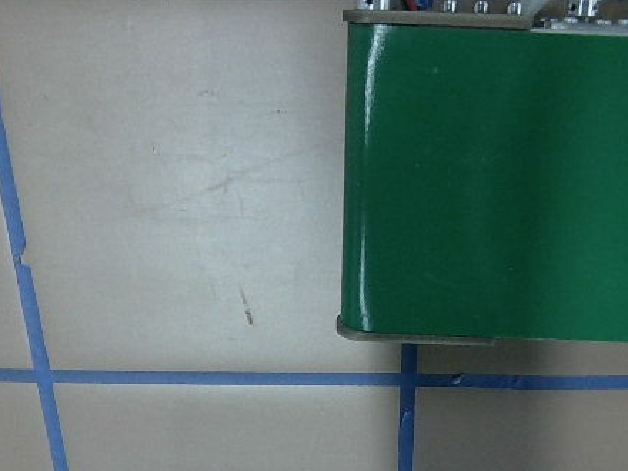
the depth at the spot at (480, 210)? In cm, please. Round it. 31 cm.
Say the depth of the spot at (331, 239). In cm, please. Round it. 40 cm.
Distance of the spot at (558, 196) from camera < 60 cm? Yep.
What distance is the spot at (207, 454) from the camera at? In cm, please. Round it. 46 cm.
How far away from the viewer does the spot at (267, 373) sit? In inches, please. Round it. 17 in.
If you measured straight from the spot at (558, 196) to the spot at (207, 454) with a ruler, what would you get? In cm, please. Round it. 30 cm.
